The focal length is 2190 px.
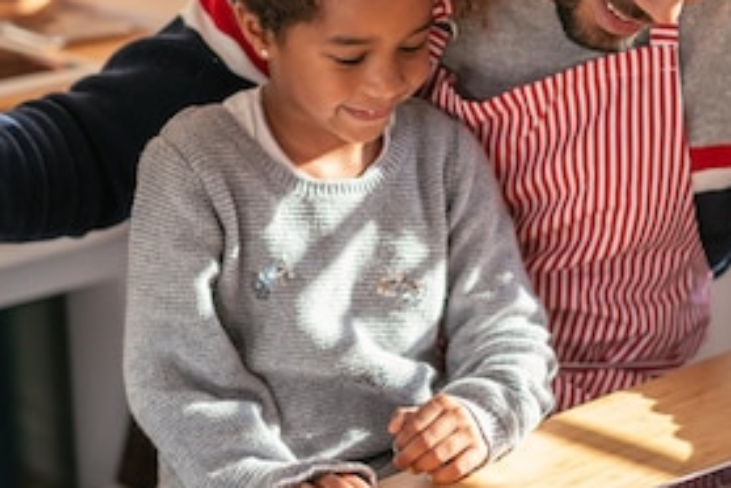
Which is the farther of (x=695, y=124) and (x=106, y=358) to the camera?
(x=106, y=358)

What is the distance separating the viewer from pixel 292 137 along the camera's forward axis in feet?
5.69

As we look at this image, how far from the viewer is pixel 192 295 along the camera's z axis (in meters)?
1.65

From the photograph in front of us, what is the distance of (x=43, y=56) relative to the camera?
101 inches

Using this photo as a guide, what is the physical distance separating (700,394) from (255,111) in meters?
0.41

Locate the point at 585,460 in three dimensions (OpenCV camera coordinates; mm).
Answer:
(155, 153, 1544)

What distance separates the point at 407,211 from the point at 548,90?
0.17 meters

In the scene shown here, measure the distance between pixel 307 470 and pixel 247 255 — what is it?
0.24m

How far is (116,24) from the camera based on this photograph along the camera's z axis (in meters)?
2.72

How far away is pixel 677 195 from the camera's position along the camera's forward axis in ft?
6.08

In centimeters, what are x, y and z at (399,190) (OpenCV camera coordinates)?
(3, -4, 174)

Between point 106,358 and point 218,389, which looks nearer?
point 218,389

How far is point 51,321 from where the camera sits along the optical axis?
8.47 feet

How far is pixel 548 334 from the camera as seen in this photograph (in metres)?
1.82

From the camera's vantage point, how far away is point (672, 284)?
1.90 metres

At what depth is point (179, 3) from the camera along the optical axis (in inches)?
113

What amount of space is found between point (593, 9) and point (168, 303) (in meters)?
0.39

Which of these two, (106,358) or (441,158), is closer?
(441,158)

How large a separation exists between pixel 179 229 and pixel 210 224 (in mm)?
25

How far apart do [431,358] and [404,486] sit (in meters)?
0.28

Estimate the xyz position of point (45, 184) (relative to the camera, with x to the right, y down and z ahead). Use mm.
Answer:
(-258, -48, 1777)
